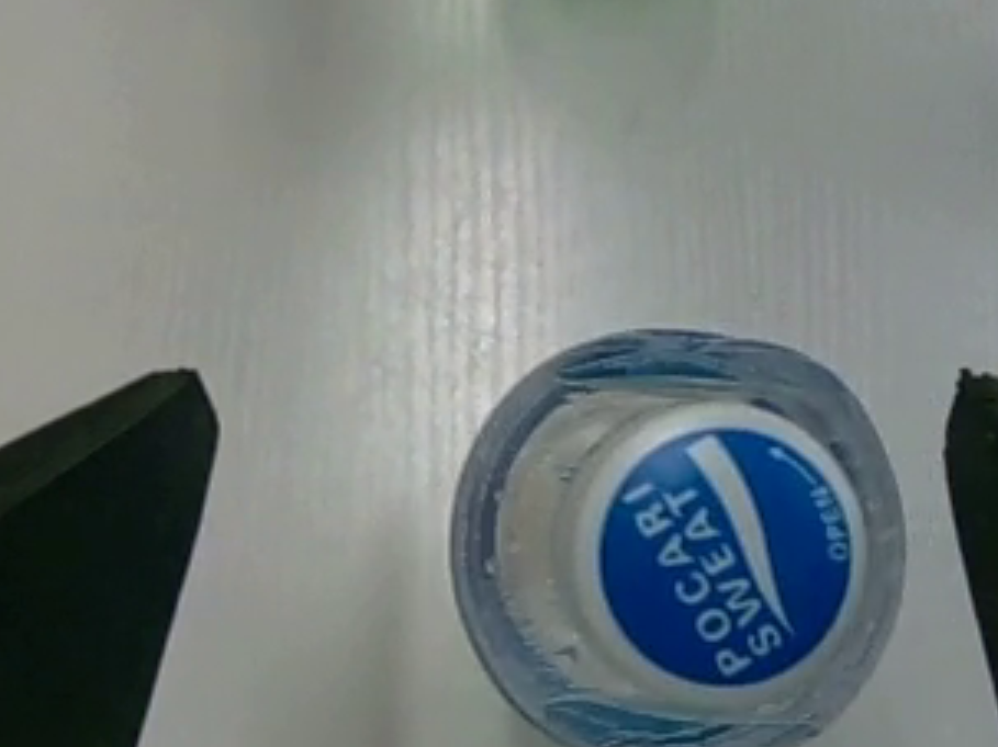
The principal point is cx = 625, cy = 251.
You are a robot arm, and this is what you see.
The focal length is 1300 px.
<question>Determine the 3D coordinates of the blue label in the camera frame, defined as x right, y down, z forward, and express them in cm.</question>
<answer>1.0, 2.8, 12.4</answer>
